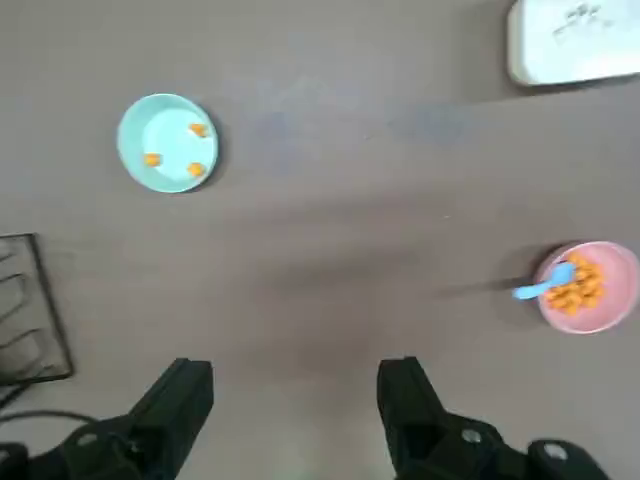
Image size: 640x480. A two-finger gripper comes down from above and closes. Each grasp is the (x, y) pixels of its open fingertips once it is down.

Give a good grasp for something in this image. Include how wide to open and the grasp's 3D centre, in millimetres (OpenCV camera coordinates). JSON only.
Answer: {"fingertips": [[171, 88], [173, 120]], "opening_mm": 39, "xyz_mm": [-194, -180, 494]}

